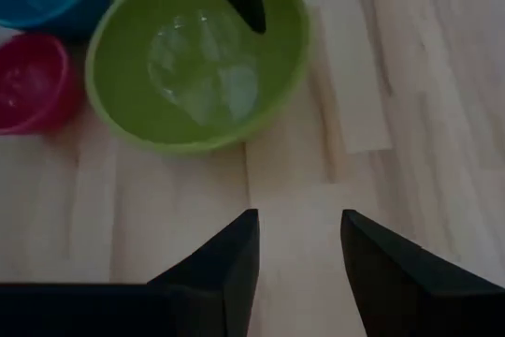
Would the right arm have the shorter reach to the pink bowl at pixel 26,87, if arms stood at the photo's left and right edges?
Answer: no
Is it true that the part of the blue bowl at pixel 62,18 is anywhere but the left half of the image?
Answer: no
